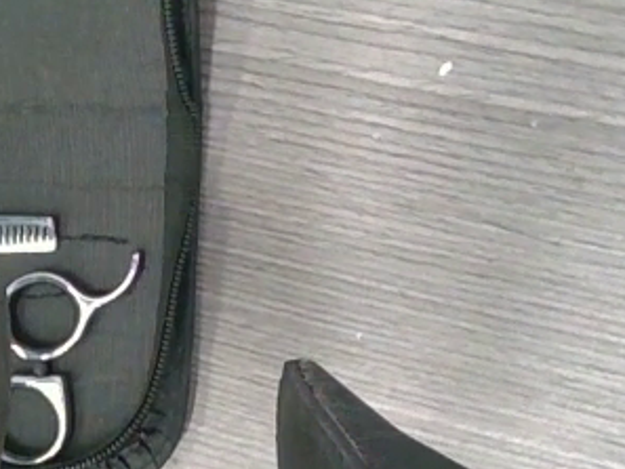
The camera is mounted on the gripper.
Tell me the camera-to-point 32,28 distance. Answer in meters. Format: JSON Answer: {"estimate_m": 0.240}
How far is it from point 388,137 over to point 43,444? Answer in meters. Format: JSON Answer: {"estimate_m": 0.127}
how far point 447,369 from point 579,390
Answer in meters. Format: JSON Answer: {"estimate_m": 0.033}
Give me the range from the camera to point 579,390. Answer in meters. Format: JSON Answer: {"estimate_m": 0.247}
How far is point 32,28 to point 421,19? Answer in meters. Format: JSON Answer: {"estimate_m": 0.103}
